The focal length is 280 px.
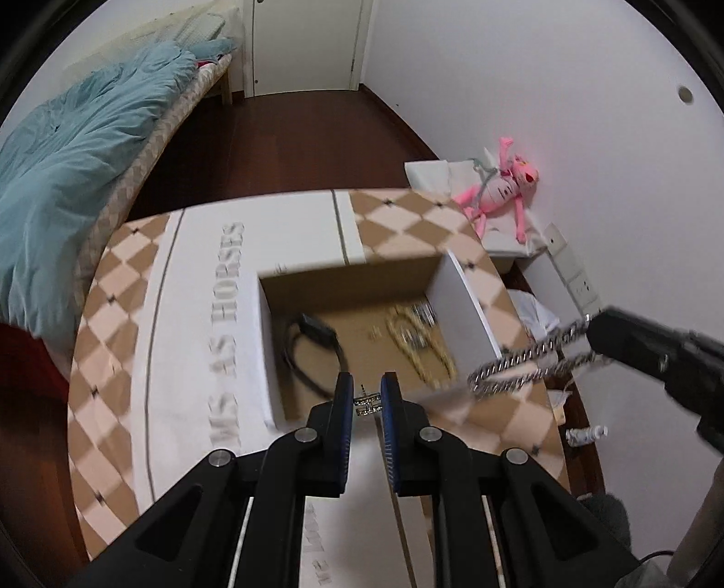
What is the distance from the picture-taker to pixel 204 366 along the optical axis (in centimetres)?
23.6

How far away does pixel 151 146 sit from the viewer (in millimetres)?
496

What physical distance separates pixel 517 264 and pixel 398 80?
1369mm

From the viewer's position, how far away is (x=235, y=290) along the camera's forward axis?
0.286m

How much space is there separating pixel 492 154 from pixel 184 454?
1155 millimetres

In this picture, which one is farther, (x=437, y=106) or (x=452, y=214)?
(x=437, y=106)

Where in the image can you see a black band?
[312, 348]

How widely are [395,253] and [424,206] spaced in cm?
11.6

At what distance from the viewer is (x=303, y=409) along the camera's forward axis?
0.228 meters

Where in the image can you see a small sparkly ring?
(368, 405)

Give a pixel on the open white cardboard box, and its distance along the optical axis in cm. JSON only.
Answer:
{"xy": [458, 296], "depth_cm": 24.9}

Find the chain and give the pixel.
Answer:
(523,363)

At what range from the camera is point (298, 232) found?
342 millimetres

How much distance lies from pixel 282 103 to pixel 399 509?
2.273 meters

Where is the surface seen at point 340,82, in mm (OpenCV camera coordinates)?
(-183, -1781, 1868)

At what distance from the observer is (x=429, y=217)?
1.279 feet

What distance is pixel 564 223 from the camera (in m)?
0.652

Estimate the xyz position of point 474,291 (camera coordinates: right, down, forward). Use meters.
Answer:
(0.138, -0.005, 0.328)

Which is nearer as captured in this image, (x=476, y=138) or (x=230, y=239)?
(x=230, y=239)

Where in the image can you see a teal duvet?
[64, 169]

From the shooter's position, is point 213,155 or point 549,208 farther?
point 213,155

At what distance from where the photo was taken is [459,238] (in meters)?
0.375
